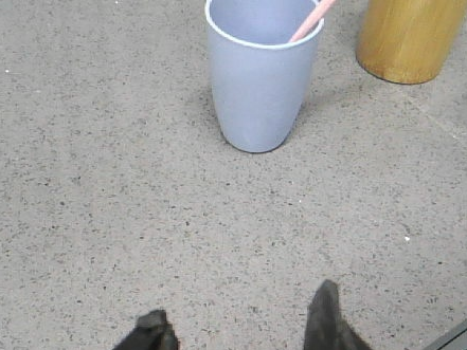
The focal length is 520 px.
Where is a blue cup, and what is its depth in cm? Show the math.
Position in the image: (261, 71)
Edges: (211, 76), (309, 76)
Span in pixels = 309 - 211 = 98 px
Actual span: about 6.8 cm
Depth = focal length * actual span / span in pixels = 520 * 6.8 / 98 = 36.1 cm
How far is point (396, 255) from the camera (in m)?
0.36
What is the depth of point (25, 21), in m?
0.50
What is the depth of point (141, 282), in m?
0.34
